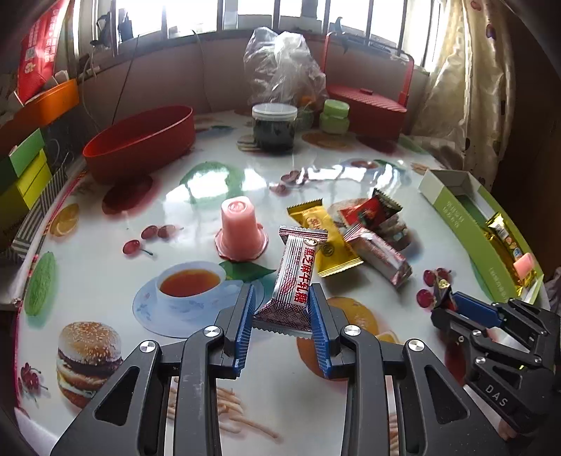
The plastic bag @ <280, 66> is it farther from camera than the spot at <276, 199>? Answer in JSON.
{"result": true}

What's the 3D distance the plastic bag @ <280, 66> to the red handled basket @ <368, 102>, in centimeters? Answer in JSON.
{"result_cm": 18.8}

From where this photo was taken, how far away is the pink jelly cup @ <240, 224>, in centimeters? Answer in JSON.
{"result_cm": 16.2}

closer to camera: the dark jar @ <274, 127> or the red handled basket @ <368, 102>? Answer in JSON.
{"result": "dark jar"}

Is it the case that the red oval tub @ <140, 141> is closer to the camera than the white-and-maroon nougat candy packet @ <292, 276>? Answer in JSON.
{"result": false}

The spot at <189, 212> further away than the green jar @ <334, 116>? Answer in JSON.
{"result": false}

